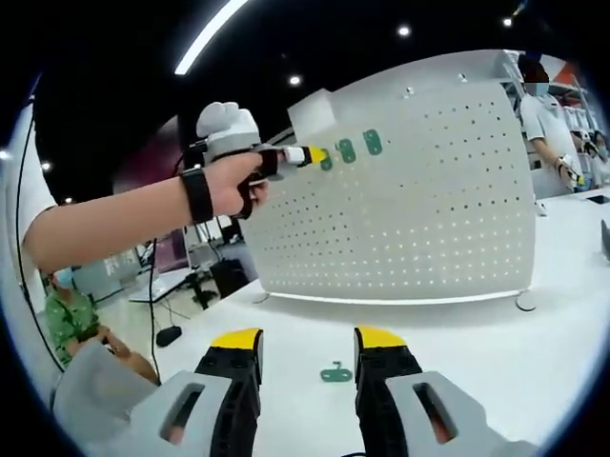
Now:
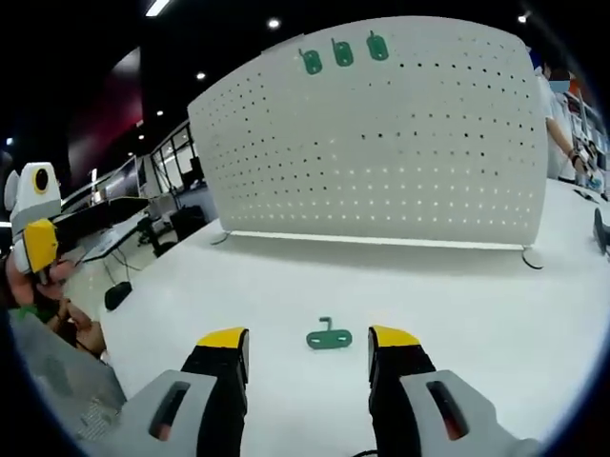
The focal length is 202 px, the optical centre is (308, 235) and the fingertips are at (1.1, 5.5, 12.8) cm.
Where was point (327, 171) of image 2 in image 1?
[353, 237]
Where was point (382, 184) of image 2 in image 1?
[396, 245]
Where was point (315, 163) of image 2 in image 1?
[342, 230]
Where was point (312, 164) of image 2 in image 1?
[340, 231]
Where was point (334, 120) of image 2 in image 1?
[355, 195]
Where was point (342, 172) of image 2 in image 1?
[364, 237]
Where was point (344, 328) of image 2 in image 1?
[350, 369]
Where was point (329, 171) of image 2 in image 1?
[354, 237]
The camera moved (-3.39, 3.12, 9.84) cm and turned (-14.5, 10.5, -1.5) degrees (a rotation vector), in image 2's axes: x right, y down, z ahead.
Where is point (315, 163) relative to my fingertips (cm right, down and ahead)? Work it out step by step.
Same point in image 1: (342, 230)
Lens distortion: too large to triangulate
Estimated depth ≈ 31.4 cm
Right of the camera ≈ 1.1 cm
Down from the camera ≈ -11.9 cm
Offset = (right, down, depth) − fingertips = (1.1, -11.9, 31.4) − (1.1, 5.5, 12.8) = (0.0, -17.4, 18.6) cm
Would closing now pinch that exact spot? no
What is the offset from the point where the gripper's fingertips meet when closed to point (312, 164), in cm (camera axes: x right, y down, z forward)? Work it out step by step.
Same point in image 1: (340, 231)
Lens distortion: too large to triangulate
Estimated depth ≈ 31.7 cm
Right of the camera ≈ 0.6 cm
Down from the camera ≈ -11.8 cm
Offset = (right, down, depth) − fingertips = (0.6, -11.8, 31.7) − (1.1, 5.5, 12.8) = (-0.5, -17.3, 18.9) cm
Would closing now pinch that exact spot? no
